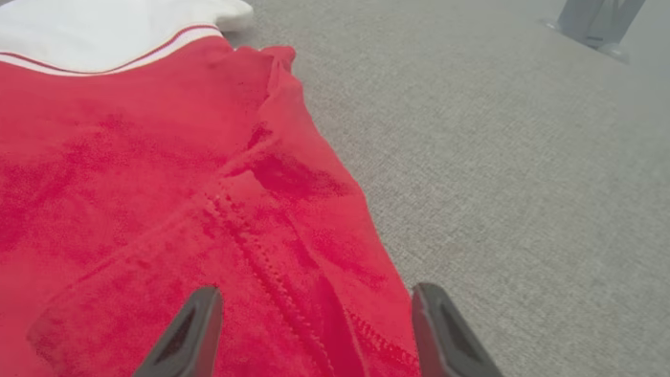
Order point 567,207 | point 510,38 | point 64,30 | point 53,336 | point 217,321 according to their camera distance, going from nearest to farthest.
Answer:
1. point 217,321
2. point 53,336
3. point 567,207
4. point 64,30
5. point 510,38

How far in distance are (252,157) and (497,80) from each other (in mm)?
158

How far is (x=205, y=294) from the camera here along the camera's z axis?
93mm

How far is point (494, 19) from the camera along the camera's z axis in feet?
1.05

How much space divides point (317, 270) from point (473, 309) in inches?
2.43

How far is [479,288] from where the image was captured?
0.17 m

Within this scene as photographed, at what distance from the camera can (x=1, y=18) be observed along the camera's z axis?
246mm

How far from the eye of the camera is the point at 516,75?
26.9cm

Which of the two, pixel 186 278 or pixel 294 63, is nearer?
pixel 186 278

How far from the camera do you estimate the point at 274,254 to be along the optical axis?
13.3 cm

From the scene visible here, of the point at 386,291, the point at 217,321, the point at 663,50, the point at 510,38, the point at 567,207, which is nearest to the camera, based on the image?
the point at 217,321

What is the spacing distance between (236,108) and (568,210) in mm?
140

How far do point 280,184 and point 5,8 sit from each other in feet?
0.67

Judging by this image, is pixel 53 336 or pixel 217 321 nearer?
pixel 217 321

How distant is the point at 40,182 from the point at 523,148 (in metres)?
0.20

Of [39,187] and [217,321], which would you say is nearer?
[217,321]

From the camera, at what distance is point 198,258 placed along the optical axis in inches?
5.21

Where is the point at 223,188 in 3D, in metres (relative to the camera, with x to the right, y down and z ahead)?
(-0.034, 0.000, 0.144)

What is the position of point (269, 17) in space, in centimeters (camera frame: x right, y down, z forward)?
(-3.8, -9.5, 28.2)

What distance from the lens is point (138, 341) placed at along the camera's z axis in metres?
0.12

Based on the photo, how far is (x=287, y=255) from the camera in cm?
13.4

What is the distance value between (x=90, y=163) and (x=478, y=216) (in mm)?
150

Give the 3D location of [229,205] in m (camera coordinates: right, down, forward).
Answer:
(-0.032, 0.005, 0.141)
